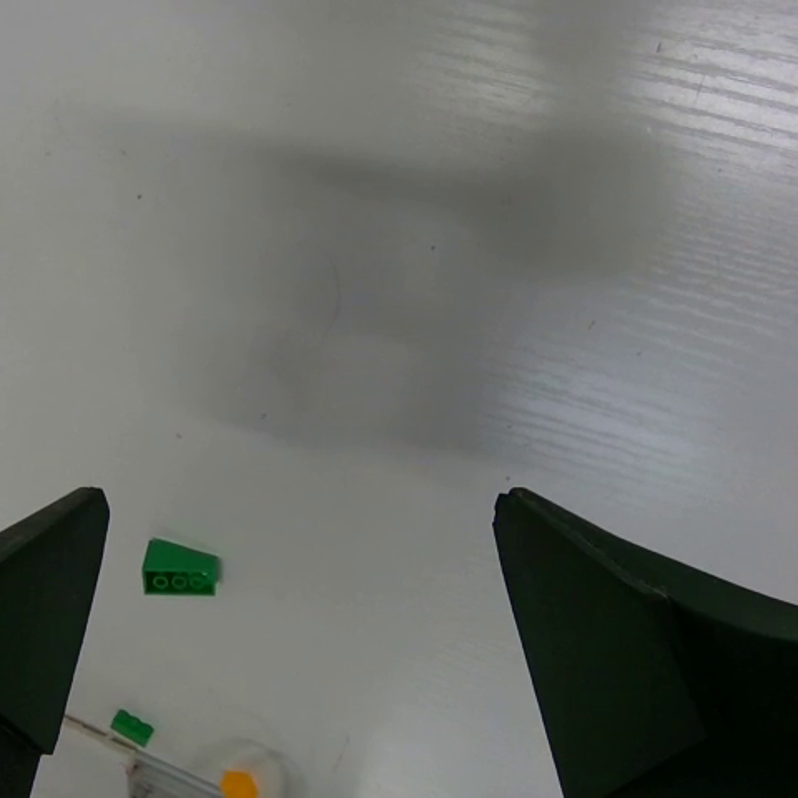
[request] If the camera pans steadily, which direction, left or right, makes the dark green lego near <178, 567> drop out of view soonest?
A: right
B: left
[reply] A: right
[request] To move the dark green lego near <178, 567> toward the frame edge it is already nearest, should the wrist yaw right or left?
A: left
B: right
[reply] B: right
